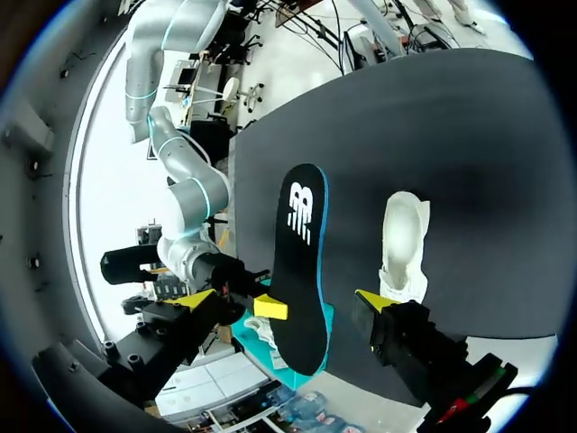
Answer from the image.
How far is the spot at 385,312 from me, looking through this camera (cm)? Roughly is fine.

7

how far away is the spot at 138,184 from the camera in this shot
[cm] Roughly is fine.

222

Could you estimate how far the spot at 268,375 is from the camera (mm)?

2312

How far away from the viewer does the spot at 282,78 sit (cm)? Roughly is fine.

172

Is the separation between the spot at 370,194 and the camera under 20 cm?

No.

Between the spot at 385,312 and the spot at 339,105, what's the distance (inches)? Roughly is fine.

21

